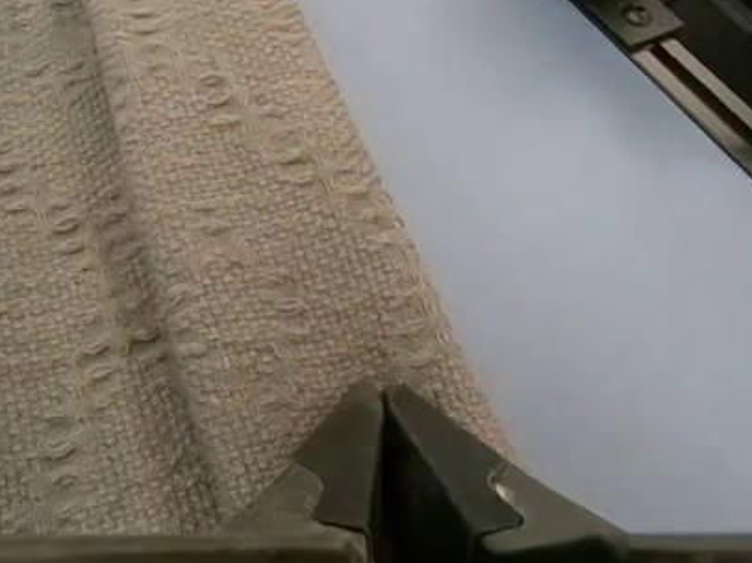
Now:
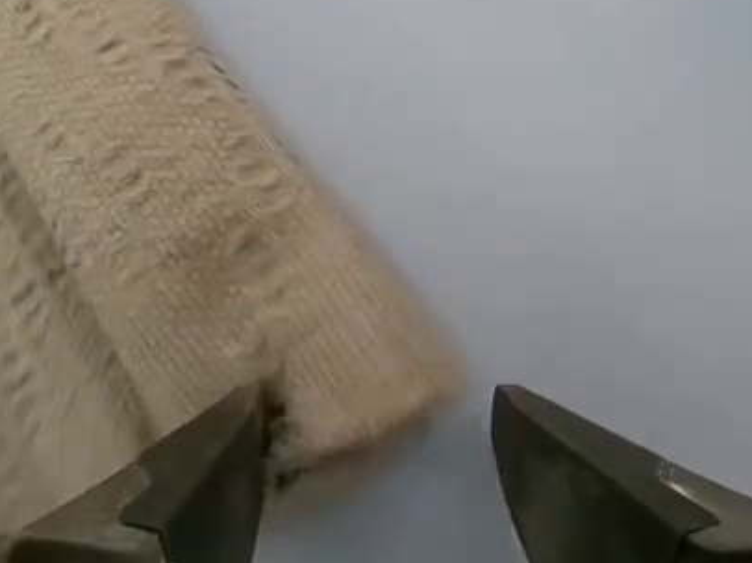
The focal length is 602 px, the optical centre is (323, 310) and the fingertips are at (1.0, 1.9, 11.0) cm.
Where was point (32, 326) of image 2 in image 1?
[95, 395]
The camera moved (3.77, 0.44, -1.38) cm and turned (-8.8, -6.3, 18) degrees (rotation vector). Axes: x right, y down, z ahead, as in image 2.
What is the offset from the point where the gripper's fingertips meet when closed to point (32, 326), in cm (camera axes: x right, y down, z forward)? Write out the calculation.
In image 1: (95, 395)
Lens distortion: small
Corrected for the turn = (95, 395) rotated by (8.8, 6.3, -18) degrees = (191, 355)
Parallax in x = 191 - 32 = 159 px
Pixels from centre = 191 - 323 = -132 px
Depth = (focal length × move right - pixels from centre × move ahead) / parallax = (602 × 3.77 - (-132) × (-1.38)) / 159 = (2269.54 - 182.16) / 159 = 2087.38 / 159 = 13.1 cm
Right of the camera = (x - centre x) × depth / focal length = (32 - 323) × 13.1 / 602 = -6.3 cm
Down from the camera = (y - centre y) × depth / focal length = (326 - 310) × 13.1 / 602 = 0.3 cm
Offset = (right, down, depth) - fingertips = (-6.3, 0.3, 13.1) - (1.0, 1.9, 11.0) = (-7.3, -1.6, 2.1) cm
Between the fingers? no
